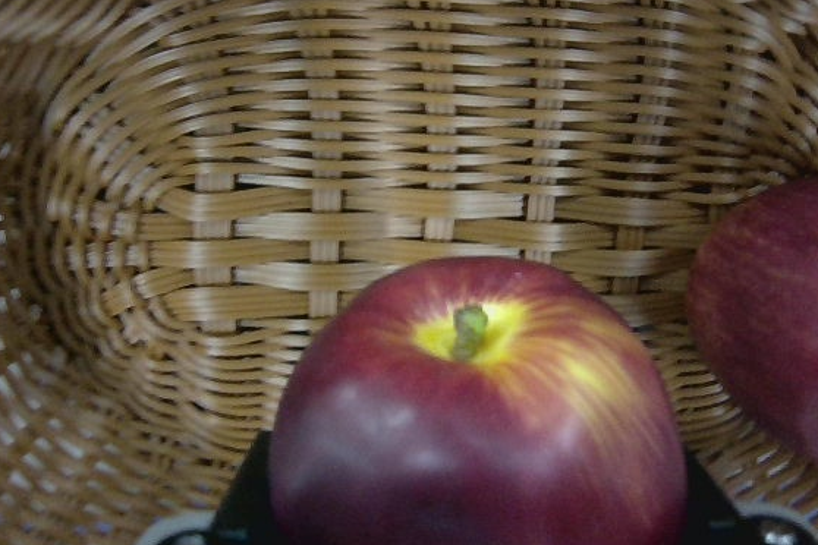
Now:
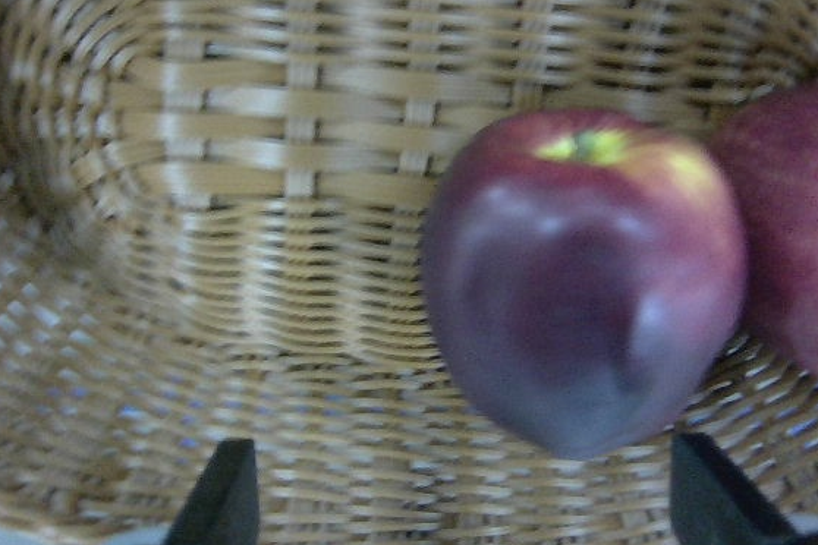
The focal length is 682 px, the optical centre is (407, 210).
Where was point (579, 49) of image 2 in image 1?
[587, 162]
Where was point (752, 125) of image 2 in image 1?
[760, 227]
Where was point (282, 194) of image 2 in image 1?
[306, 314]
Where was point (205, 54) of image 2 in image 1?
[235, 185]
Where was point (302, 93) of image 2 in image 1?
[327, 216]
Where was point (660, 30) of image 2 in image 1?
[660, 140]
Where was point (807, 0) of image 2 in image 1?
[792, 105]
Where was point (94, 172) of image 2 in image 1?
[123, 301]
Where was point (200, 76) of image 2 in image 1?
[229, 206]
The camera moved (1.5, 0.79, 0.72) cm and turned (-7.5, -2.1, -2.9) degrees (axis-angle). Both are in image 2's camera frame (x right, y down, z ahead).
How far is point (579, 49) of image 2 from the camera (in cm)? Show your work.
Match in image 1: (587, 162)
Lens distortion: small
With the camera's turn undone = (587, 162) rotated by (7.5, 2.1, 2.9) degrees = (622, 80)
Disparity in x = 622 - 579 = 43 px
Pixels from centre = 622 - 407 = 215 px
Depth = (focal length · move right - pixels from centre · move ahead) / disparity = (682 · 1.5 - 215 · 0.72) / 43 = (1023 - 154.8) / 43 = 868.2 / 43 = 20.2 cm
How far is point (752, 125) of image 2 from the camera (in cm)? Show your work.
Match in image 1: (760, 227)
Lens distortion: small
With the camera's turn undone = (760, 227) rotated by (7.5, 2.1, 2.9) degrees = (795, 156)
Disparity in x = 795 - 752 = 43 px
Pixels from centre = 795 - 407 = 388 px
Depth = (focal length · move right - pixels from centre · move ahead) / disparity = (682 · 1.5 - 388 · 0.72) / 43 = (1023 - 279.36) / 43 = 743.64 / 43 = 17.3 cm
